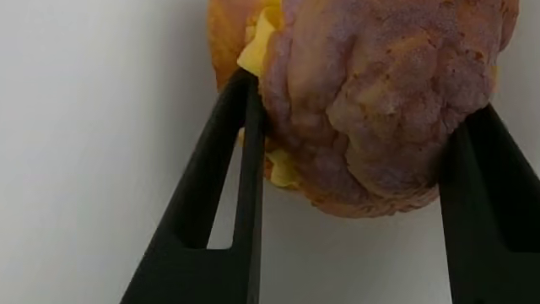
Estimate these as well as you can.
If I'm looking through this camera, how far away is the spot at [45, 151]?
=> Around 16.8 cm.
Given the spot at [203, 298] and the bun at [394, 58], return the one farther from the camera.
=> The bun at [394, 58].
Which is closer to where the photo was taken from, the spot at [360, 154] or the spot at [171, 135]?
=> The spot at [360, 154].
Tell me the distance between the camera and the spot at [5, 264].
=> Around 17.1 cm.
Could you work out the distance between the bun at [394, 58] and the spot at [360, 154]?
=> Around 2.0 cm.
